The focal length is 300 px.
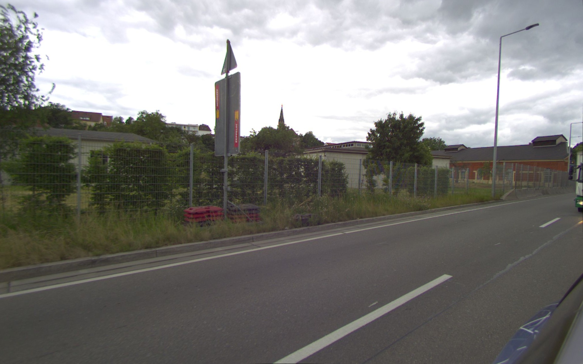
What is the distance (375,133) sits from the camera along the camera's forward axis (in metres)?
29.5

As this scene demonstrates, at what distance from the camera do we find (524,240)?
759cm

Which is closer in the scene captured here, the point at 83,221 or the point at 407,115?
the point at 83,221

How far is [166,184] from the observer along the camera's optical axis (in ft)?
29.3

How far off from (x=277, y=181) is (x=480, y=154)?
240 feet

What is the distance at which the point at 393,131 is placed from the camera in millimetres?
29135

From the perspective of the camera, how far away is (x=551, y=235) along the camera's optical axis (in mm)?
8226

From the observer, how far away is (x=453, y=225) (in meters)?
9.57

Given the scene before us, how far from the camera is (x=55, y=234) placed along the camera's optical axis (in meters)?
5.83

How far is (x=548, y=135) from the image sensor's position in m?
60.5

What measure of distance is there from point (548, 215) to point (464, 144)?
2975 inches

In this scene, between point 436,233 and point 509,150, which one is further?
point 509,150

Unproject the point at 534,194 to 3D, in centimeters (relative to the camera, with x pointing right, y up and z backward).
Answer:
(2283, -141, -2787)

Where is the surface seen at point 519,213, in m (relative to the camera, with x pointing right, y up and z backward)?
(10.35, -1.50, -13.43)

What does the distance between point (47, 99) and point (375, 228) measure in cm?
2661

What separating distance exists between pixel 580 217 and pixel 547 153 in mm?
56485

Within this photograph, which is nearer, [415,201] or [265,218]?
[265,218]

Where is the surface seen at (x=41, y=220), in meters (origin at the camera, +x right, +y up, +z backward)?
(-4.79, -0.79, -5.86)

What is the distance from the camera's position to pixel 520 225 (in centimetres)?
984

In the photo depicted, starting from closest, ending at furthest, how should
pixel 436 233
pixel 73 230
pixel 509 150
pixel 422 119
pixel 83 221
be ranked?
1. pixel 73 230
2. pixel 83 221
3. pixel 436 233
4. pixel 422 119
5. pixel 509 150

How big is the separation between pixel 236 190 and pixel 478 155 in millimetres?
74365

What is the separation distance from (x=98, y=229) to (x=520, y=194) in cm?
2958

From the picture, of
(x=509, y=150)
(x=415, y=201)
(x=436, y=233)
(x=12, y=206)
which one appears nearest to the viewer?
(x=12, y=206)
